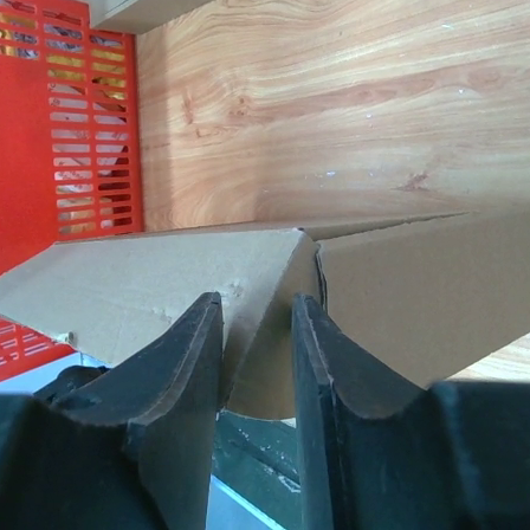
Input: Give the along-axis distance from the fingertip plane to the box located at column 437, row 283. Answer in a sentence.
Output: For the fingertips to be even with the box located at column 437, row 283, the arm must advance 2.9cm.
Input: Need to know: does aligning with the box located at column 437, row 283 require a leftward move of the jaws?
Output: no
